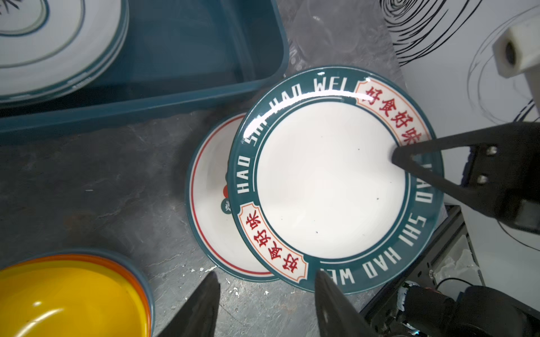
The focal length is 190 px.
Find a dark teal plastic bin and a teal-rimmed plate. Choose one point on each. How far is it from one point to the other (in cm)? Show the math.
Dark teal plastic bin: at (203, 52), depth ≈ 24.0 cm
Teal-rimmed plate: at (330, 211), depth ≈ 19.3 cm
Offset across the image ≈ 23.3 cm
Depth offset = 24.0 - 19.3 = 4.7 cm
Distance = √(offset across the image² + depth offset²) = √(23.3² + 4.7²) = 23.8 cm
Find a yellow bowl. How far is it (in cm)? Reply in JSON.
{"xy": [60, 298], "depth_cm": 13.0}
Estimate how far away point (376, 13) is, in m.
0.44
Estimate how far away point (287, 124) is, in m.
0.19
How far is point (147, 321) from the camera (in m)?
0.13
